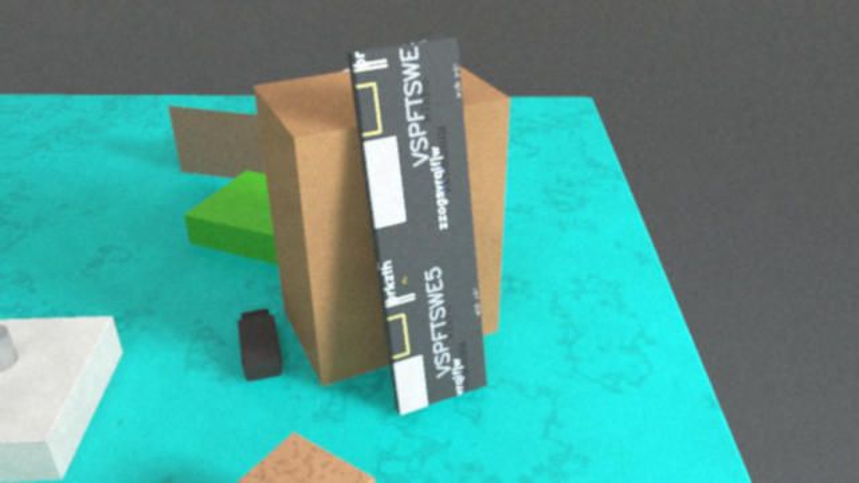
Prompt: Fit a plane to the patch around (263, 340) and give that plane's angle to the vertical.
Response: 90 deg.

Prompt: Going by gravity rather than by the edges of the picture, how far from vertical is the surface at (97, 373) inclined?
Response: 0 deg.

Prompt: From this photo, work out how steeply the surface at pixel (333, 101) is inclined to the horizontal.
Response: 0 deg.

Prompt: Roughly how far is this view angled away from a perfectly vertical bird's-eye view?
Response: 58 deg.

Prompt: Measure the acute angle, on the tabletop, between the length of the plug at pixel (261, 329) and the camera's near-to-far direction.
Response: 16 deg.

